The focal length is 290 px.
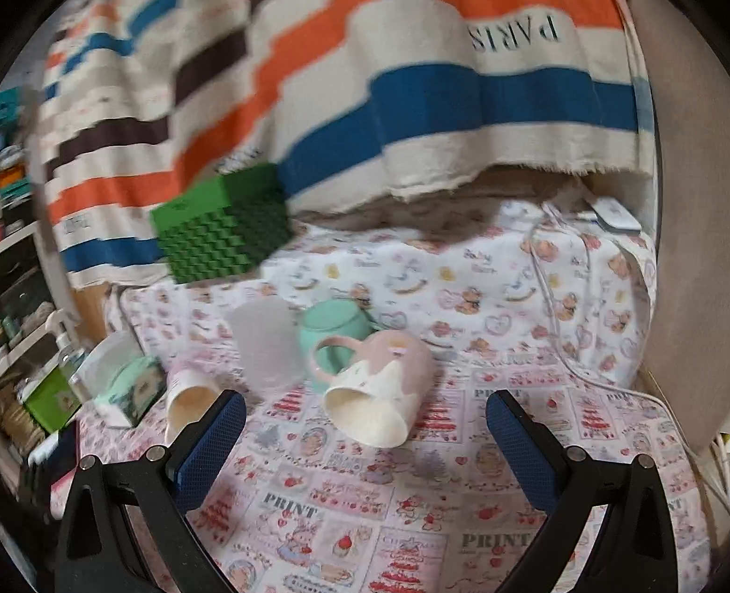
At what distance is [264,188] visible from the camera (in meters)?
0.382

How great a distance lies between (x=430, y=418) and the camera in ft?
0.888

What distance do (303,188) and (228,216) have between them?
0.106 m

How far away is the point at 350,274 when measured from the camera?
1.123ft

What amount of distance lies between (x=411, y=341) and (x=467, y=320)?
0.108 meters

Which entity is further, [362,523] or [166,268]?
[166,268]

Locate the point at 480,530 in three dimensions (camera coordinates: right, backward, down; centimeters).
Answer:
(8.7, -15.0, 17.6)

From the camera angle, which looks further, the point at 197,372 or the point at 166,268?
the point at 166,268

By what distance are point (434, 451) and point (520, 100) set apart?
1.239 ft

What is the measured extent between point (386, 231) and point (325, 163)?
120mm

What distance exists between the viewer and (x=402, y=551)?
149mm

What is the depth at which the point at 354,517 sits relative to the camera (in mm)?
184

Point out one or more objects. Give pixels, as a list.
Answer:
- white cable [580,375]

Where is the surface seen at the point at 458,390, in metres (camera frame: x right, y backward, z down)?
(0.105, -0.298, 0.105)

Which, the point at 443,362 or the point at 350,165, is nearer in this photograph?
the point at 350,165

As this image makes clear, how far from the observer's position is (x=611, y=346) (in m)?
0.293

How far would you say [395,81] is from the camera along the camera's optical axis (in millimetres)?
183

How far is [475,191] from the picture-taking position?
0.375 metres
